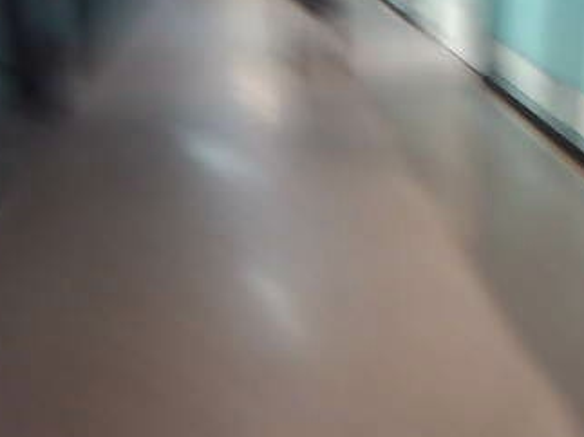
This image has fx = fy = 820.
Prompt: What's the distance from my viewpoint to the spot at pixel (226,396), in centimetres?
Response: About 191.2 cm.

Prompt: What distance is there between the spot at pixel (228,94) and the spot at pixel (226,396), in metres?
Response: About 2.784 m.

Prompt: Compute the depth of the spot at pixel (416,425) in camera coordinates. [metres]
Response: About 1.772 m.

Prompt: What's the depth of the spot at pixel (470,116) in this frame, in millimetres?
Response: About 4031 mm.

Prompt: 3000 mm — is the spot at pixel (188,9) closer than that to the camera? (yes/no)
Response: No.

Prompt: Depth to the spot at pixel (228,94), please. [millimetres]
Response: About 4475 mm.

